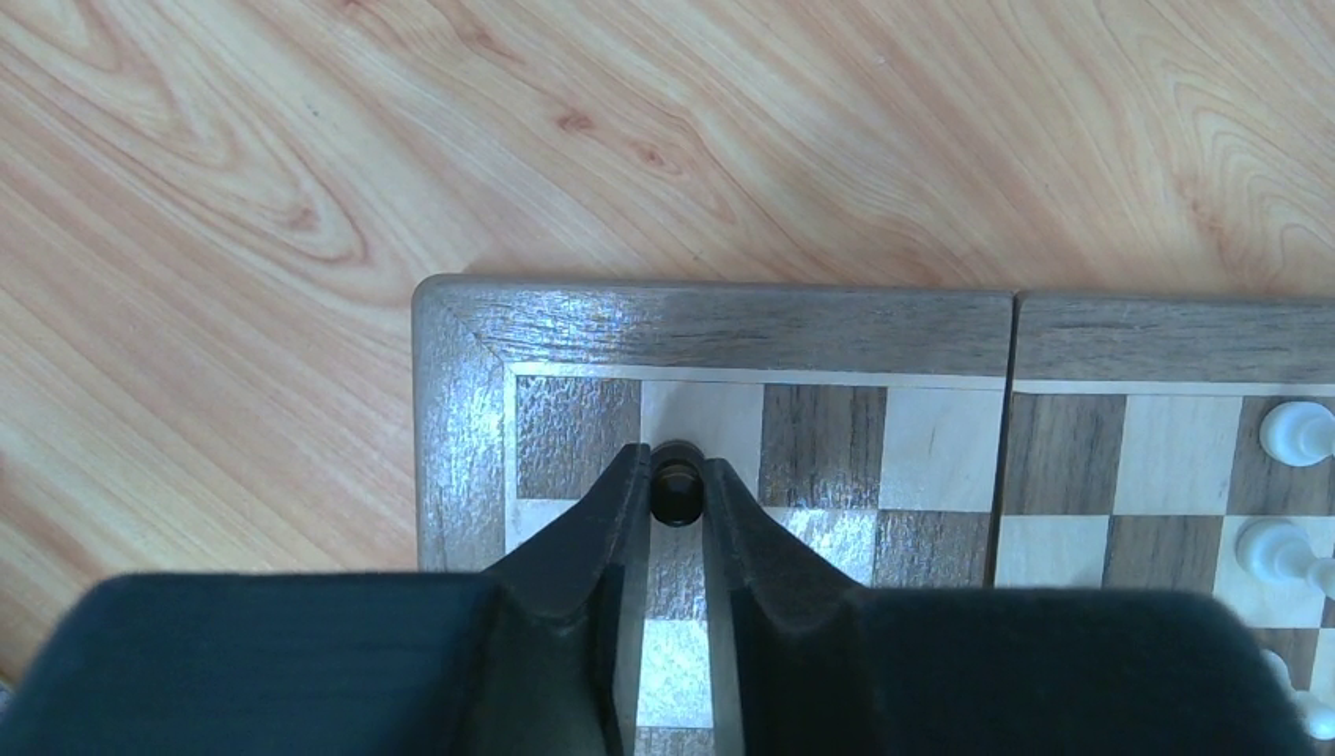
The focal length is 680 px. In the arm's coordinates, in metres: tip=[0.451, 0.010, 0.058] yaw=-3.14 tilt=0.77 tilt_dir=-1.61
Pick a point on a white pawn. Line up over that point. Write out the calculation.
White pawn: at (1299, 421)
Going straight down, the gripper lands at: (676, 469)
Offset right in the picture ≈ 0.148 m
Offset up in the picture ≈ 0.012 m
Picture right, in the arm's axes = (cos(yaw), sin(yaw)) = (cos(-3.14), sin(-3.14)) = (-1.000, -0.002)
Picture up, in the arm's axes = (-sin(yaw), cos(yaw)) = (0.002, -1.000)
Move = offset right × picture right + offset up × picture up = 0.148 × (-1.000, -0.002) + 0.012 × (0.002, -1.000) = (-0.148, -0.012) m
Target = tip + move = (0.451, 0.010) + (-0.148, -0.012) = (0.303, -0.002) m
Distance to move = √((-0.148)² + (-0.012)²) = 0.148 m
Lined up already (within 0.02 m)? 0.148 ≥ 0.02, so no
